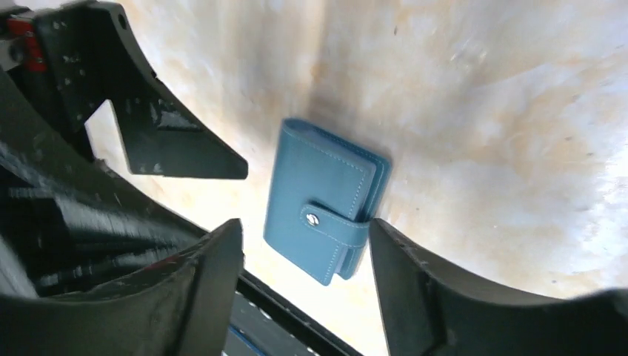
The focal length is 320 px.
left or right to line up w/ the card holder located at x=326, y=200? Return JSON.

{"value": "right"}

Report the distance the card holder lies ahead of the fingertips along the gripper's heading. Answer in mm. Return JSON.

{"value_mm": 43}

